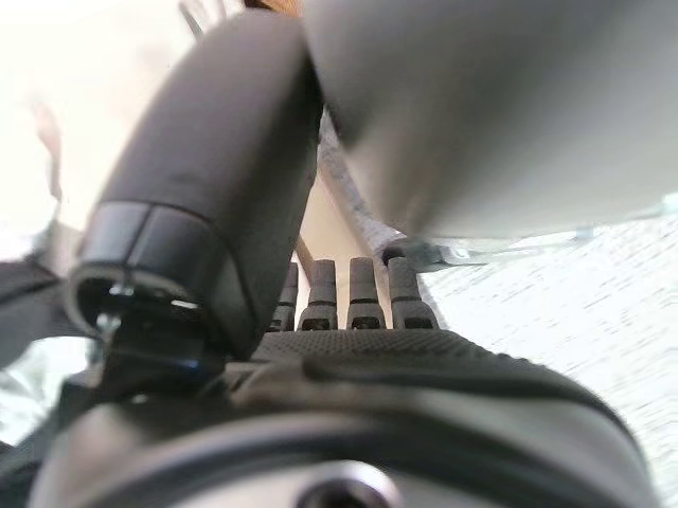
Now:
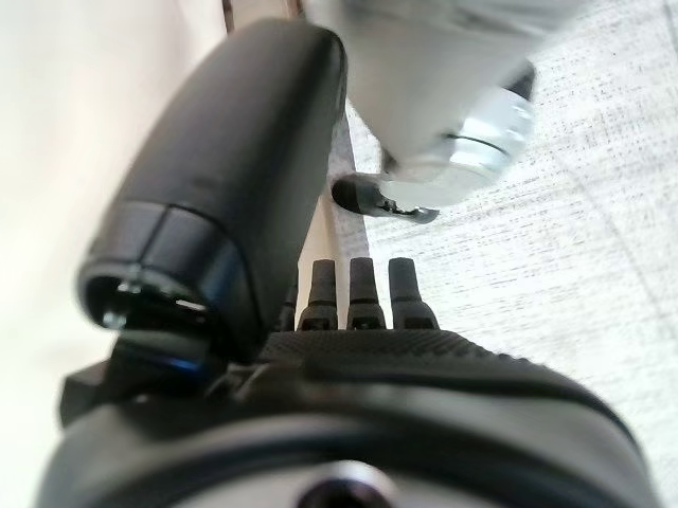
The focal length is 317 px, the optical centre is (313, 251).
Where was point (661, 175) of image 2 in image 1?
out of view
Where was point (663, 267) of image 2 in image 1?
out of view
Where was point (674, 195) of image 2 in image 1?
out of view
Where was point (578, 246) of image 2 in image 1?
[644, 238]
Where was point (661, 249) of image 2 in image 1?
out of view
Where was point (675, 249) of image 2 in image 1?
out of view
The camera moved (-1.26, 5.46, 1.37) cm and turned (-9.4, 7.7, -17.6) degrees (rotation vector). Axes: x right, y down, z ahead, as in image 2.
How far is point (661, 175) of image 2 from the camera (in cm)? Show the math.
Match in image 1: out of view, so can't triangulate
Depth by eye ≈ 56.2 cm
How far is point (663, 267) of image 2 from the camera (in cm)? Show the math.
Match in image 1: out of view, so can't triangulate
Depth by eye ≈ 56.5 cm
